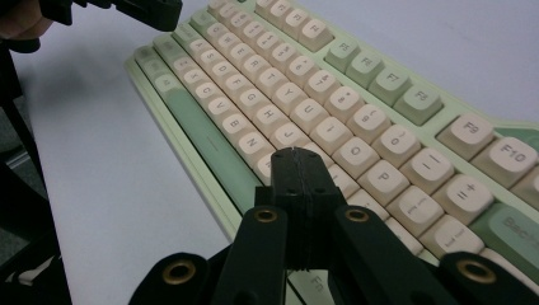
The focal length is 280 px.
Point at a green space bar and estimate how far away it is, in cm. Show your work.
Pixel: (237, 177)
Opposite edges: (202, 156), (225, 140)
Apparent size = √((225 − 202)² + (156 − 140)²) = 28 px
Actual size ≈ 1.6 cm
Depth = focal length × actual size ÷ apparent size = 280 × 1.6 ÷ 28 = 16.0 cm
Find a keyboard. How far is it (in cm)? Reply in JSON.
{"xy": [258, 83], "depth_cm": 18.4}
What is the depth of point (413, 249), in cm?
11.6
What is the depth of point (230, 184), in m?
0.15
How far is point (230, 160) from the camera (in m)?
0.16
